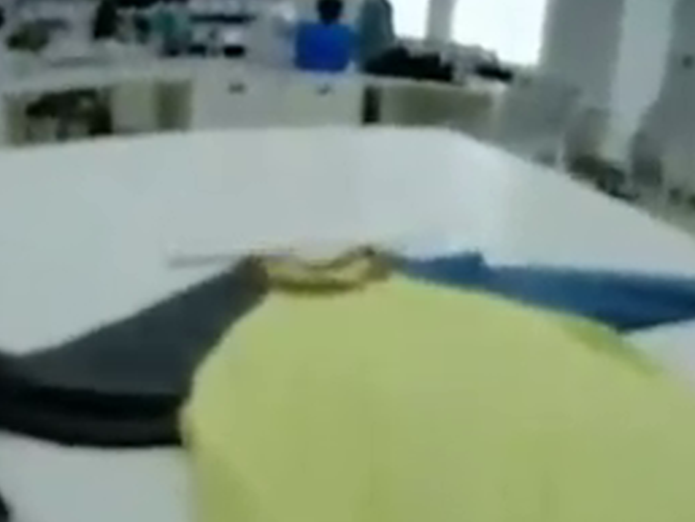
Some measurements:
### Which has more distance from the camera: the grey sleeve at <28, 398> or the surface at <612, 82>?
surface at <612, 82>

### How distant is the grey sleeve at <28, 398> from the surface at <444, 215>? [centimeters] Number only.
53.2

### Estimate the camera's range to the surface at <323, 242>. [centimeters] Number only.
57.3

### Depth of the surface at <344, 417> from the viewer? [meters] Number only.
0.312

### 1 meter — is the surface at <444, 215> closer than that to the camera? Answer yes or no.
Yes

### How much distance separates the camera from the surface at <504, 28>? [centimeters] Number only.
517.5

